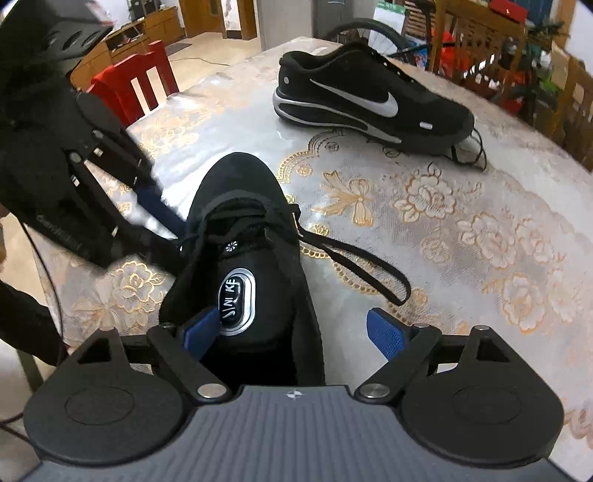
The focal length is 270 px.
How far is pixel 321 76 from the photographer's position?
0.299 metres

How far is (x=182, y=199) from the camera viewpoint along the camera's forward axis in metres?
0.316

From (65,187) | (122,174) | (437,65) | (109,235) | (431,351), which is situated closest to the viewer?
(431,351)

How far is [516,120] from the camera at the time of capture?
0.407m

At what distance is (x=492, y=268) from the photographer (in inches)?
9.72

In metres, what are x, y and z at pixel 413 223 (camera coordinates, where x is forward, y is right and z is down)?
(0.282, 0.129, -0.020)

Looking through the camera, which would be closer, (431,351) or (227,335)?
(431,351)

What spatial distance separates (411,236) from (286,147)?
0.197 metres

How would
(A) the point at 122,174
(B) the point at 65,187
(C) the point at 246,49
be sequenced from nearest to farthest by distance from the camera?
(B) the point at 65,187 < (A) the point at 122,174 < (C) the point at 246,49

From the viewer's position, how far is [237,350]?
5.14 inches

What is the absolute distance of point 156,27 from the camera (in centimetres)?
249.5

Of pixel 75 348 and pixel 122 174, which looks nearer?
pixel 122 174

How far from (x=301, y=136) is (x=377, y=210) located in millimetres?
157

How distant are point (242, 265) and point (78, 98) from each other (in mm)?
164

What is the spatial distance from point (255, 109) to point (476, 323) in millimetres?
428

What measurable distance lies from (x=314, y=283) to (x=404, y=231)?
112 mm

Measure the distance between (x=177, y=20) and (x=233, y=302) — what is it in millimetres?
4286

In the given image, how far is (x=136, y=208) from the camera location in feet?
1.029

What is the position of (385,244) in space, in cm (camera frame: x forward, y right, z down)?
(27.1, 9.2, 0.2)

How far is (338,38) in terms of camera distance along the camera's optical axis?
4.284ft

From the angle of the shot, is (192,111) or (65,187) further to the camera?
(192,111)

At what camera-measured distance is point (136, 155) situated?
0.552 feet

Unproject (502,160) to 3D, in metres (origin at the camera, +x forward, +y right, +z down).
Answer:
(0.336, 0.332, -0.130)
